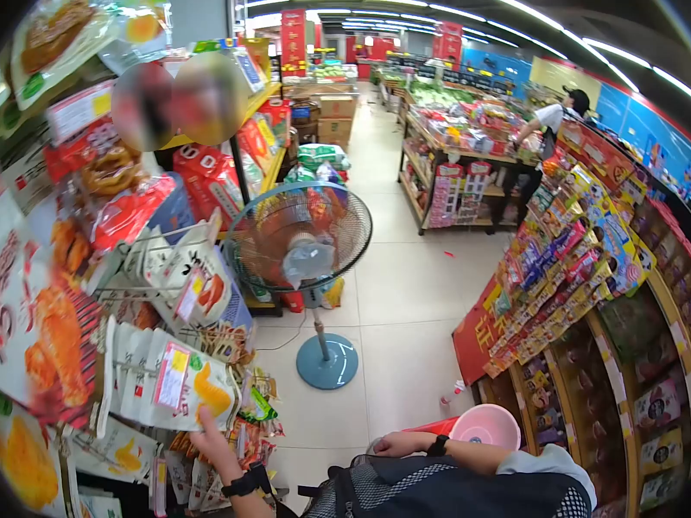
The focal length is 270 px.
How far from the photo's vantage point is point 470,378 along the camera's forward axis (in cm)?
139.9

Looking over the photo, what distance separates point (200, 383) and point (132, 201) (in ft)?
1.120

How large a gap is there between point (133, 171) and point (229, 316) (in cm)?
108.7

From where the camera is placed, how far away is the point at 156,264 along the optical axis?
19.77 inches

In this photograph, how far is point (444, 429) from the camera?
86.7cm

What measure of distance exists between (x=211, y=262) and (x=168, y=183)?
27.6 cm

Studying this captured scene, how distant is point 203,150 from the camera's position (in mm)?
1092

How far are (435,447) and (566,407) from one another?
685 mm

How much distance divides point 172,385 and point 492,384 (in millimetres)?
1611

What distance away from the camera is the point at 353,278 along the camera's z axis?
80.35 inches

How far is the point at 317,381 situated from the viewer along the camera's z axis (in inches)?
55.50

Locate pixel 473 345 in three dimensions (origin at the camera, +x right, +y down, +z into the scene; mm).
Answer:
(762, 512, 1396)

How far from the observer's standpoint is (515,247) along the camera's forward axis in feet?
3.251

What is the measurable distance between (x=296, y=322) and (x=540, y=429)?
1.519 metres

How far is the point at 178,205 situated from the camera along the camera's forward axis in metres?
0.774

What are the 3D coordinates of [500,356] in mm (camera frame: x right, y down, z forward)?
(727, 455, 1032)

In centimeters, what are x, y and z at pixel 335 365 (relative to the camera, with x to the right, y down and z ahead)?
(-6.3, 66.1, 156.0)

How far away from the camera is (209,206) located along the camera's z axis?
3.520ft
